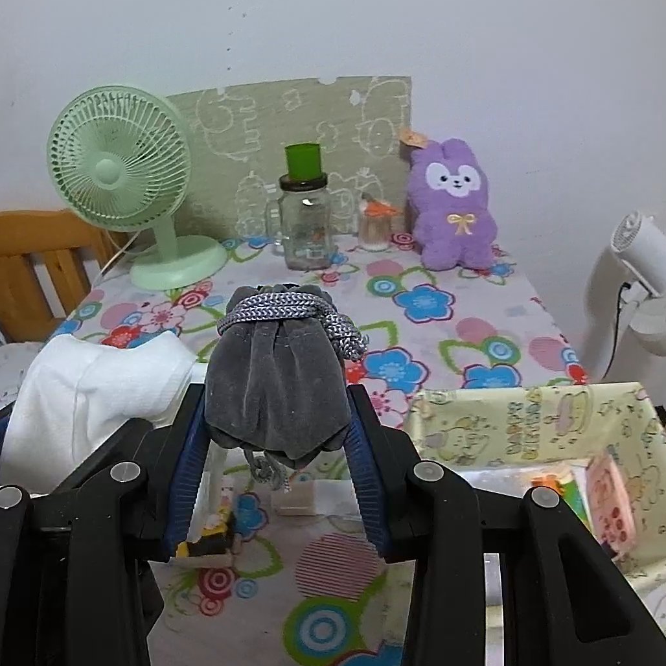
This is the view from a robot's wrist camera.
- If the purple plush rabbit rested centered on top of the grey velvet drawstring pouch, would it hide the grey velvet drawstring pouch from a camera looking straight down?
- yes
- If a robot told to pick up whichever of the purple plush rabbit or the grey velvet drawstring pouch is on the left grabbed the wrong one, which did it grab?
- the purple plush rabbit
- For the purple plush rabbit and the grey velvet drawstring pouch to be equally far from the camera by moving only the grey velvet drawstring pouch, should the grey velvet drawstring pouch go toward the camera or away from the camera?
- away from the camera
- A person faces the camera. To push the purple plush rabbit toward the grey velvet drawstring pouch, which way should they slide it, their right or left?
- right
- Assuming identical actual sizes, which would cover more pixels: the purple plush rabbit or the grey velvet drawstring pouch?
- the grey velvet drawstring pouch
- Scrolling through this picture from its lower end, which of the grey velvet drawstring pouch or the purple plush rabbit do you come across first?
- the grey velvet drawstring pouch
